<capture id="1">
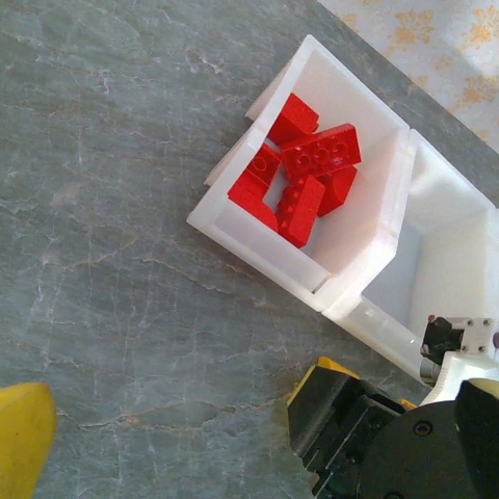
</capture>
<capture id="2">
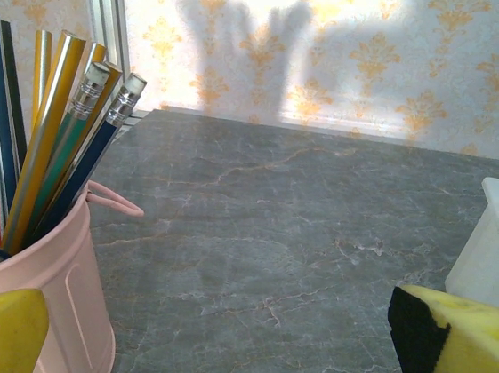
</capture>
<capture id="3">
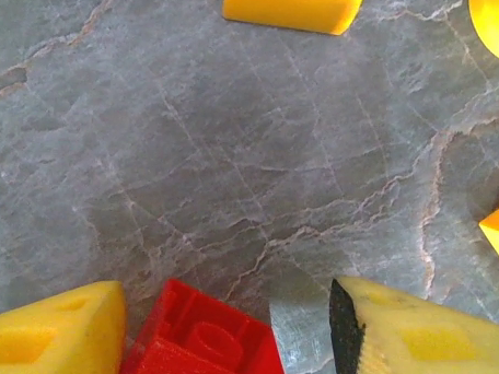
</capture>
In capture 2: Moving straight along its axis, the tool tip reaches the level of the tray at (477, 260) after 10 centimetres.
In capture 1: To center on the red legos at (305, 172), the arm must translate right.
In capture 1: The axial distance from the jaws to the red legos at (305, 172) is 28 centimetres.
